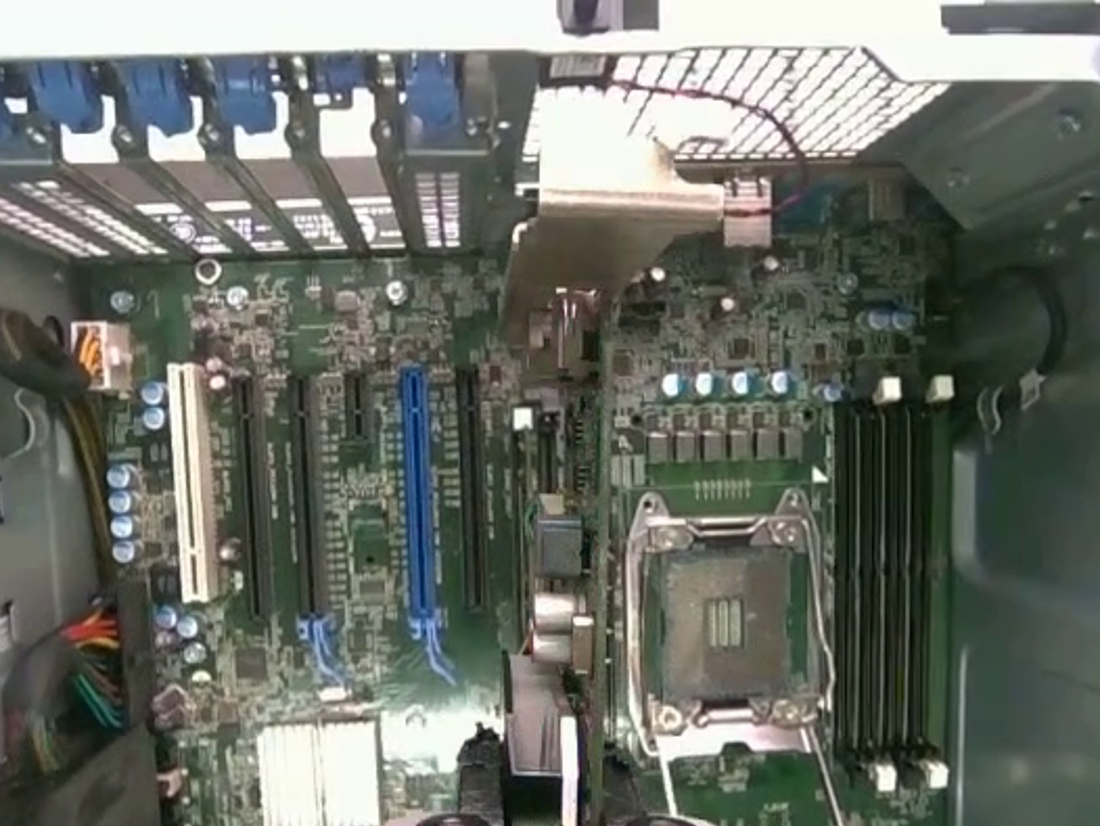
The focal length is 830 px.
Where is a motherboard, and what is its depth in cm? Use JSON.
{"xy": [383, 500], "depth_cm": 31.0}
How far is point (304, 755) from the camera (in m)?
0.313
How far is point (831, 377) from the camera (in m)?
0.314
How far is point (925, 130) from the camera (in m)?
0.237
